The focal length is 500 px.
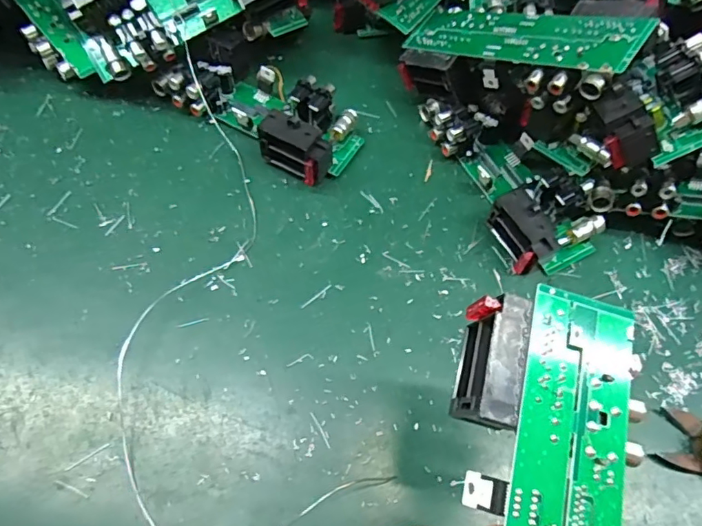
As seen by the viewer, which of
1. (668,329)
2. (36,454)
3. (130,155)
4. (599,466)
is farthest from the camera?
(130,155)

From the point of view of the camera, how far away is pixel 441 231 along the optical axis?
0.306 meters

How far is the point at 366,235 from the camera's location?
0.301 meters

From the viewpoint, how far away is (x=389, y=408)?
255mm

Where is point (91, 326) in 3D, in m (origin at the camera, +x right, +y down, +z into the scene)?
(-0.136, 0.033, 0.266)

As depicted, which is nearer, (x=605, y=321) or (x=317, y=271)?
(x=605, y=321)

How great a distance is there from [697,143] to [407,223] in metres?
0.152

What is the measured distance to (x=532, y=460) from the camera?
0.496 feet

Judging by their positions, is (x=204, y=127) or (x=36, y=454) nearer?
(x=36, y=454)

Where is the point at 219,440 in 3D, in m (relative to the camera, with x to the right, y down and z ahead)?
(-0.063, 0.085, 0.243)

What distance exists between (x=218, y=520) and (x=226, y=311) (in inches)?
3.97

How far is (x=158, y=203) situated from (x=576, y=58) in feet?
0.804

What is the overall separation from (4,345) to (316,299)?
6.35 inches

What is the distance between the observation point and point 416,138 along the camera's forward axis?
0.339 m

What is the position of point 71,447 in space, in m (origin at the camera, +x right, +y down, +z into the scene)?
(-0.130, 0.086, 0.237)

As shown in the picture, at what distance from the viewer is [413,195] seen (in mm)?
317

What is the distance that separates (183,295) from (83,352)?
56 millimetres

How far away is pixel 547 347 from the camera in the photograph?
0.535ft

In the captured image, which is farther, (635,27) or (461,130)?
(461,130)

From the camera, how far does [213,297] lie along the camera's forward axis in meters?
0.276

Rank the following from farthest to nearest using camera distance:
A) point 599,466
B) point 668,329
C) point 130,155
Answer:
point 130,155 → point 668,329 → point 599,466

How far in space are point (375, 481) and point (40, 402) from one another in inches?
6.53

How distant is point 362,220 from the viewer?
30.6cm
